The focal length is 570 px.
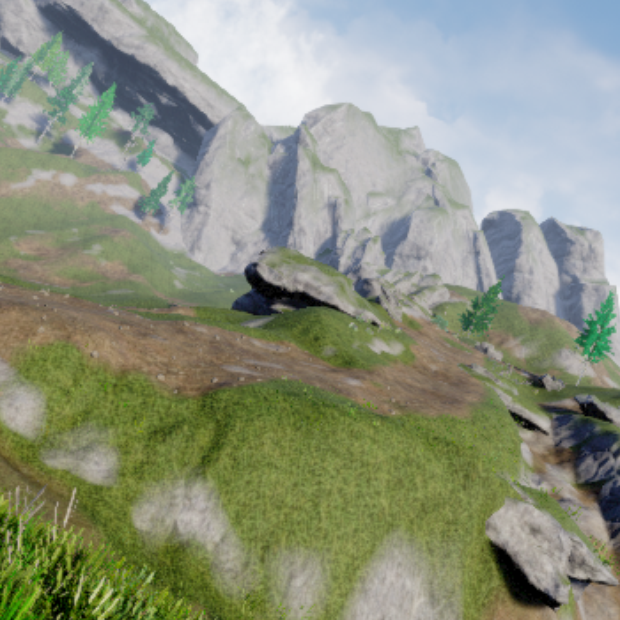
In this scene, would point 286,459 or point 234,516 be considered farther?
point 286,459

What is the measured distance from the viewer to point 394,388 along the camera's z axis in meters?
32.6

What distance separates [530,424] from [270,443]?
30903mm

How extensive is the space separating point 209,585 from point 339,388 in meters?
11.5

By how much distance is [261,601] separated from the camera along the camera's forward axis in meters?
17.6

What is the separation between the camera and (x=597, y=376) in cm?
8010

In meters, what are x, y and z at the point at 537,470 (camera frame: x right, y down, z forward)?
(14.13, 9.61, 37.83)

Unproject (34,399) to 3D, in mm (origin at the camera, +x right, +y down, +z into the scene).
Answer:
(-9120, 2810, 19084)

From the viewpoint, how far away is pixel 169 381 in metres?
23.0

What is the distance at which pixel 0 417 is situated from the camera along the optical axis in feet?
58.9

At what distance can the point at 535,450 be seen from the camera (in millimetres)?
43320

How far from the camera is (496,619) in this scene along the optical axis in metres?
21.5

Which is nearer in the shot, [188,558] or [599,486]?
[188,558]

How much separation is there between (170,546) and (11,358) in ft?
27.0

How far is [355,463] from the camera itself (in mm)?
21568

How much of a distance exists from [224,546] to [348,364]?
60.1 ft

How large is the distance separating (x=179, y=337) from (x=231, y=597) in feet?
42.6

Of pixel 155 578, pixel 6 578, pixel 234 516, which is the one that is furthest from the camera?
pixel 234 516

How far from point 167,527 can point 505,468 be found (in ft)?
62.3

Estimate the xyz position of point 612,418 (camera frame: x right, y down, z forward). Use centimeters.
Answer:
(2415, 827, 4820)

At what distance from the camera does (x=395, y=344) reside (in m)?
44.9

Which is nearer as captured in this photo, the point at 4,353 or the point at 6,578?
the point at 6,578

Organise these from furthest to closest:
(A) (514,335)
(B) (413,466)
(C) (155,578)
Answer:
(A) (514,335) > (B) (413,466) > (C) (155,578)
